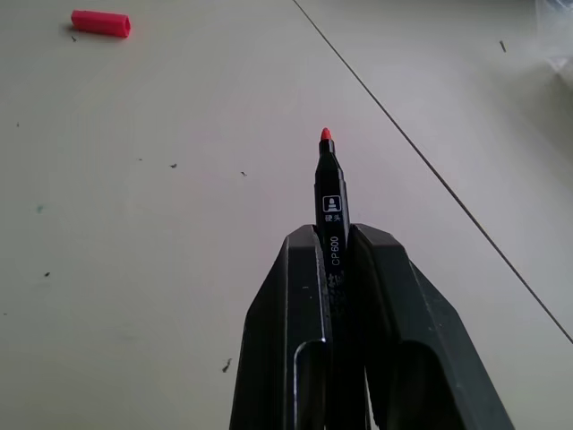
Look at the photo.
The spot at pixel (310,253) closer than the spot at pixel (115,46)?
yep

Which is the closer of the two, the spot at pixel (489,219) or the marker at (330,210)? Use a full sentence.
Checking the spot at pixel (489,219) against the marker at (330,210), the one with less depth is the marker at (330,210).

distance from camera to the spot at pixel (370,267)? Use a full sentence.
The distance between the camera and the spot at pixel (370,267) comes out to 6.9 cm.

